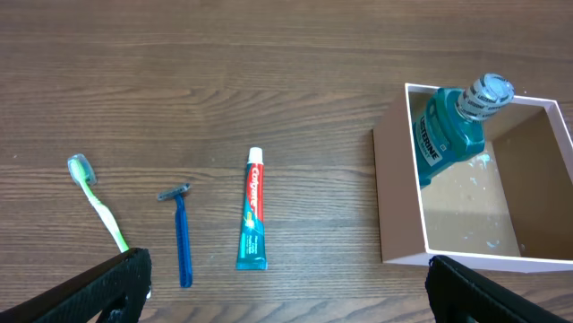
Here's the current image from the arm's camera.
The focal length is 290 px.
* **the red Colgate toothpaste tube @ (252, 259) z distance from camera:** 32.5 cm
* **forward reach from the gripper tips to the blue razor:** 22.5 cm
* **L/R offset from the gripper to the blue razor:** left: 13.4 cm
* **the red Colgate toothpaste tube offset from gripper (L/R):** left: 3.9 cm
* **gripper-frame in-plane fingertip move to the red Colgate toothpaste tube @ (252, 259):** left: 3.9 cm, down: 16.8 cm
